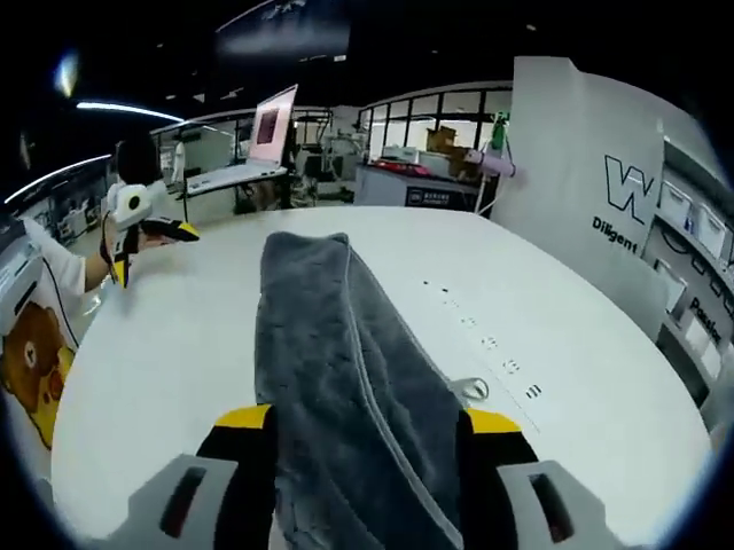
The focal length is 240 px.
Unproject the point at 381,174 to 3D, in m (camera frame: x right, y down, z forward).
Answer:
(0.127, -1.238, 2.258)

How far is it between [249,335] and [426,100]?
208.84 inches

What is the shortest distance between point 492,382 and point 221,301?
0.358 meters

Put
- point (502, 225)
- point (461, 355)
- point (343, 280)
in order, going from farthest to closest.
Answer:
point (502, 225) > point (343, 280) > point (461, 355)

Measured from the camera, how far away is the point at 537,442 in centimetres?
16.0

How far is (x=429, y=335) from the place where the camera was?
0.284m

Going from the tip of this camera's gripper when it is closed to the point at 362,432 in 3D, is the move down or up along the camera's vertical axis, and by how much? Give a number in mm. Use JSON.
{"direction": "down", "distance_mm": 45}

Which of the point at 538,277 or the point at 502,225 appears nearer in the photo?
the point at 538,277

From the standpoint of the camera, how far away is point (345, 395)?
6.98 inches

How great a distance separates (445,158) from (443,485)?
2805 mm

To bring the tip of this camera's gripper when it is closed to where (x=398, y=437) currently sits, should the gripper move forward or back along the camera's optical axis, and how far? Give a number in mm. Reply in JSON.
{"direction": "forward", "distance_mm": 29}

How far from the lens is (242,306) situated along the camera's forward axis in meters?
0.290

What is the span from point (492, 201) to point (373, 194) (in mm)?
1337

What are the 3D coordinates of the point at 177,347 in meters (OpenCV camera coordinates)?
(-0.226, 0.062, 0.212)

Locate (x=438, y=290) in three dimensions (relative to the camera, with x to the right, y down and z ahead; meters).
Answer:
(0.111, -0.007, 0.373)

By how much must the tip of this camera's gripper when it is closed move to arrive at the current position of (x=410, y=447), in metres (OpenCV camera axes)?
(0.019, 0.058, 0.023)

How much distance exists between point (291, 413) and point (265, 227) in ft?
1.629

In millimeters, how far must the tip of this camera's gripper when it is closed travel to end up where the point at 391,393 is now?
70

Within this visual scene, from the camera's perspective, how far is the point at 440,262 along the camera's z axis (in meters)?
0.461

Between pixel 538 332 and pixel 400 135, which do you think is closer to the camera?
pixel 538 332

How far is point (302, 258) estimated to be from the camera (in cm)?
36.8

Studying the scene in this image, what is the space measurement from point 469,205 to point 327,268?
2.465m

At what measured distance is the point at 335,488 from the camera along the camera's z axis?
11.9 centimetres

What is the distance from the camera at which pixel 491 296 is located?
0.377 meters

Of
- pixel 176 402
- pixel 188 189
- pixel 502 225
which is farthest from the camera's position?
pixel 502 225

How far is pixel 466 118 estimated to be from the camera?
2.928 meters

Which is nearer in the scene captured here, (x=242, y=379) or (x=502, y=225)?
(x=242, y=379)
